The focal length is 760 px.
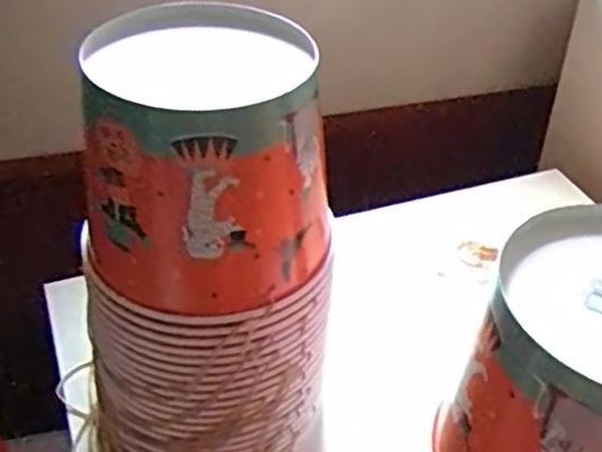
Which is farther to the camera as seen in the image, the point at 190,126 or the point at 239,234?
the point at 239,234

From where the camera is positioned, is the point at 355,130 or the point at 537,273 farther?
the point at 355,130

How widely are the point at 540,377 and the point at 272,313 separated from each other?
0.613 feet

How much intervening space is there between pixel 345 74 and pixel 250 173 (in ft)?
2.114

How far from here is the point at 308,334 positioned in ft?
1.667

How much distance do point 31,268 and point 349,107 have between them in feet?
1.524

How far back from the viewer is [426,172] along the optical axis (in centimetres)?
107.4

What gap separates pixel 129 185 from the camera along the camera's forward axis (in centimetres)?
41.5

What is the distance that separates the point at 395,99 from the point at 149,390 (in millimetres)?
696

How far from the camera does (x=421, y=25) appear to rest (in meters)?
0.991

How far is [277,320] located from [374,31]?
59.4 cm

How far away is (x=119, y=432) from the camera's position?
1.776 feet

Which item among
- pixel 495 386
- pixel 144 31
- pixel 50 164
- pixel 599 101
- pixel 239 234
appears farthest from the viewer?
pixel 599 101

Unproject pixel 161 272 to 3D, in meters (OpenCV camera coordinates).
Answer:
(-0.078, 0.026, 0.444)

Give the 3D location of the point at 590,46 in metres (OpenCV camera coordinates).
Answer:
(0.391, -0.242, 0.980)

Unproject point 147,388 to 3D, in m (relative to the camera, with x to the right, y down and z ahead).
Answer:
(-0.096, 0.103, 0.507)

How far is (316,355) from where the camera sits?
21.10 inches

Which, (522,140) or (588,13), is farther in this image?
(522,140)

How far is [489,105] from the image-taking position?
41.61 inches

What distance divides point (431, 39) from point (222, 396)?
0.676 metres

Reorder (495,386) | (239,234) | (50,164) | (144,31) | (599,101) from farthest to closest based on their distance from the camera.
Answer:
(599,101) → (50,164) → (144,31) → (239,234) → (495,386)

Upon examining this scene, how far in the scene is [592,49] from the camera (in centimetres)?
98.5

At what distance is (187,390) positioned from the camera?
491mm
